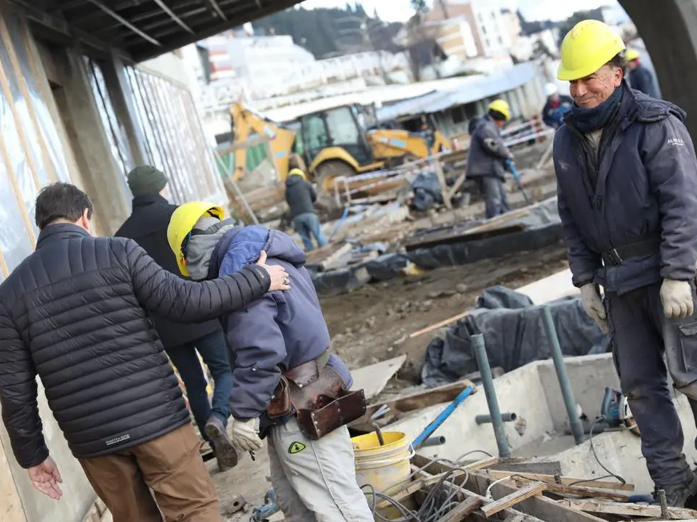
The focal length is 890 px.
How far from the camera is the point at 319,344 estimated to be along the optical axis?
12.2 feet

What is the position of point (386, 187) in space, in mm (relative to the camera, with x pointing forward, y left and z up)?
(24638, -1036, 2022)

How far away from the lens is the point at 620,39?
3.86 metres

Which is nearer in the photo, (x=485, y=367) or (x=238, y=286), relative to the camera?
(x=238, y=286)

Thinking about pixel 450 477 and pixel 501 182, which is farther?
pixel 501 182

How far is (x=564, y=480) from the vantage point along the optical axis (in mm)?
4224

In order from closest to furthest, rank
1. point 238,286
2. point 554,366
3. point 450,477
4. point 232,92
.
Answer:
point 238,286, point 450,477, point 554,366, point 232,92

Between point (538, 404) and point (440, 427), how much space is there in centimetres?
91

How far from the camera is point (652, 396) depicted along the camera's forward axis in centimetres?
406

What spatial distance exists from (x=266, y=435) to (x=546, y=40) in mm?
52719

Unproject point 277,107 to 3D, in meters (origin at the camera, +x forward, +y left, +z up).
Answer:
(47.65, 3.82, 8.22)

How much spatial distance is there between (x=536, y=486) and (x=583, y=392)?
2277mm

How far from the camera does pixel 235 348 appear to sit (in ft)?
11.7

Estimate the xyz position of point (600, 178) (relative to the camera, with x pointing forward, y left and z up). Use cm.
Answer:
(388, -108, 35)

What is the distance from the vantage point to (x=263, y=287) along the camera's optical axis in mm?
3527

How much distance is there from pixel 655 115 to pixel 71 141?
22.8 ft

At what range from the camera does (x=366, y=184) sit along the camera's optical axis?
83.4 feet

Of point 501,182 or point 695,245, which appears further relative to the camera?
point 501,182

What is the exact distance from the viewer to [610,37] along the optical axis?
3.88m

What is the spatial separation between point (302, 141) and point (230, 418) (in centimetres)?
2187

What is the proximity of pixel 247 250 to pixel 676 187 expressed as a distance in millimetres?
1773

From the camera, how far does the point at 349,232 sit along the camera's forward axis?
19.2 metres

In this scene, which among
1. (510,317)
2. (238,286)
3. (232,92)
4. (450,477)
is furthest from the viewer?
(232,92)
